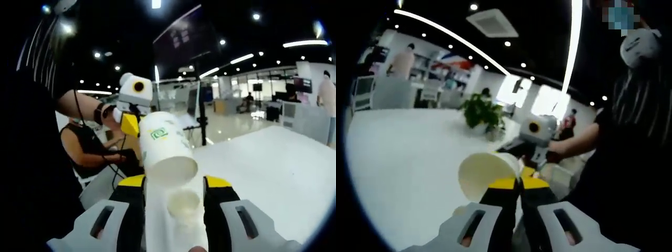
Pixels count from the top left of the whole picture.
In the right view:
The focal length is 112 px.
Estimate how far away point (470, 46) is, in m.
2.909
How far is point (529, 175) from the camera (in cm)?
17.9
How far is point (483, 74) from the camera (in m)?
6.075
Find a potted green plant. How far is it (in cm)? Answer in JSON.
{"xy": [480, 113], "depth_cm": 74.3}
